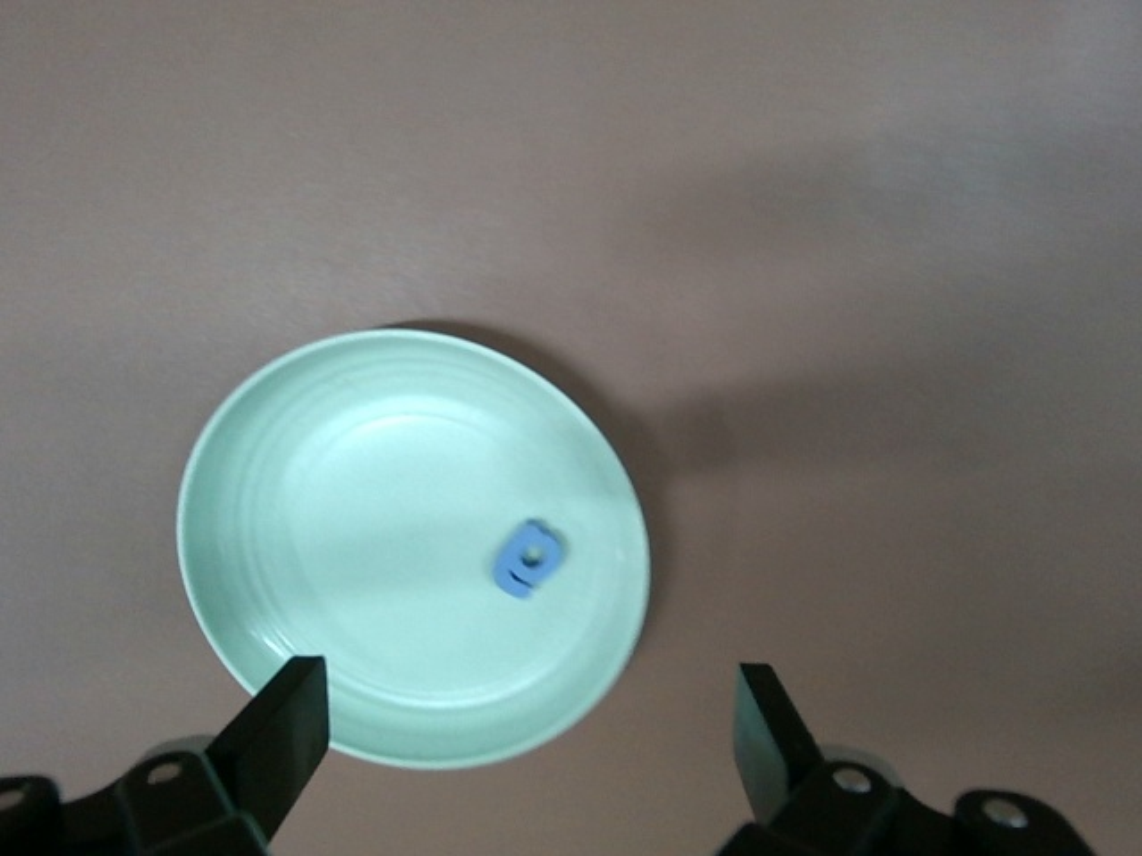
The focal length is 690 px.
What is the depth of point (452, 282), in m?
0.286
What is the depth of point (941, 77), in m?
0.257
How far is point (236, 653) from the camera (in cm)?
30.8
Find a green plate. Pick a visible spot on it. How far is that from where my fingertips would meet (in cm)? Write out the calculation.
Where the fingertips would meet: pixel (533, 696), depth ≈ 16.4 cm
Green plate: pixel (363, 480), depth ≈ 30.5 cm
Forward = object depth − fingertip depth = 30.5 − 16.4 = 14.1 cm
Right of the fingertips ≈ -8.4 cm
Down from the fingertips ≈ -4.2 cm
Distance = √(forward² + right² + down²) = √(14.1² + (-8.4)² + (-4.2)²) = 16.9 cm
